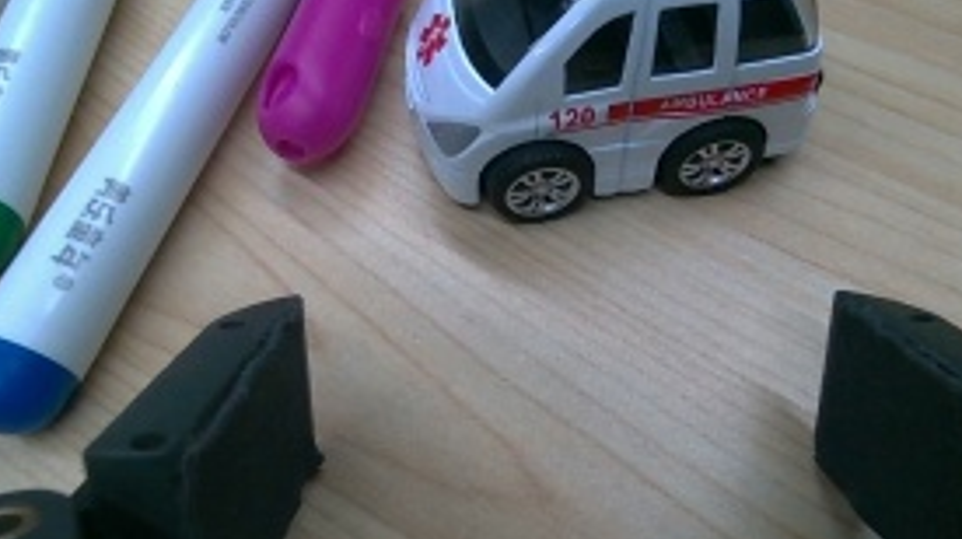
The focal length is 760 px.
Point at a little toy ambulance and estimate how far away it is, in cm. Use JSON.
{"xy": [613, 47], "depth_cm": 10.3}
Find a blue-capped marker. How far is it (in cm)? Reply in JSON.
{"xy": [47, 313], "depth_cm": 10.0}
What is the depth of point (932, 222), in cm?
12.4
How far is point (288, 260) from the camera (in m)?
0.121
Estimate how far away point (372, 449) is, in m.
0.105
